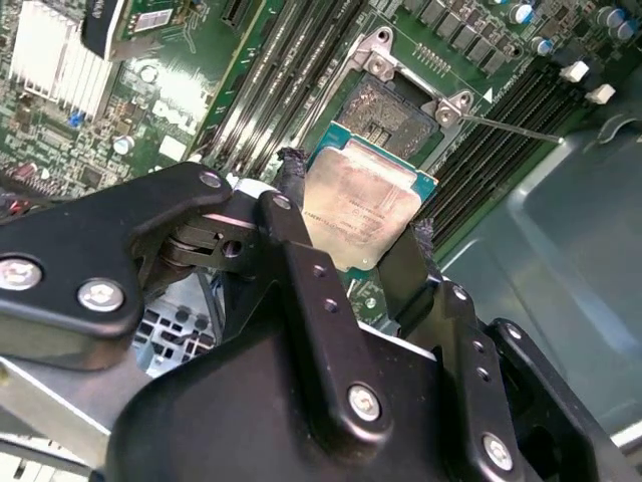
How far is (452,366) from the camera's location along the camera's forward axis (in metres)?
0.085

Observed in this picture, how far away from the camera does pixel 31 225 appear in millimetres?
65

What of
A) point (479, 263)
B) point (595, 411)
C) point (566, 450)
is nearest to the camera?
point (566, 450)

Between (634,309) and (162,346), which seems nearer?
(634,309)

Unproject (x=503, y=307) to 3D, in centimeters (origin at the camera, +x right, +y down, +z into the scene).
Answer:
(9.7, 3.6, 20.9)

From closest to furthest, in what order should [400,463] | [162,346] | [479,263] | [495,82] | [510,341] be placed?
[400,463] → [510,341] → [495,82] → [479,263] → [162,346]

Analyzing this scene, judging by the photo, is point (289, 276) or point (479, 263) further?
point (479, 263)

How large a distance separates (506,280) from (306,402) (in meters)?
0.185

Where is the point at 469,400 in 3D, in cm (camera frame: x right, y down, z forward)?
(2.9, 3.1, 7.5)

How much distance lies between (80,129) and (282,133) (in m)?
0.117

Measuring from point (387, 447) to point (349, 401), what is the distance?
0.012 meters

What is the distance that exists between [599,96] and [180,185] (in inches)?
8.14

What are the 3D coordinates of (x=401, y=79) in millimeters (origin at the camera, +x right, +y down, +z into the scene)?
(43, -84, 209)

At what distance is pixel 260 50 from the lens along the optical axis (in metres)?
0.199

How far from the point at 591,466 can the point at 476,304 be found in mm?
154

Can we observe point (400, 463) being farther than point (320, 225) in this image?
No

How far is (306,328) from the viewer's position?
0.232 ft

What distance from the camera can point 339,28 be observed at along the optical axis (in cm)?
19.6

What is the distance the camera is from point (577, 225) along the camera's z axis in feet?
0.642

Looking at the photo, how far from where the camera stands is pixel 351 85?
0.692 ft

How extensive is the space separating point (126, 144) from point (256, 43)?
9.7 centimetres

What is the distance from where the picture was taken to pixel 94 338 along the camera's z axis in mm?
56

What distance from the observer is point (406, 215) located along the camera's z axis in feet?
0.477
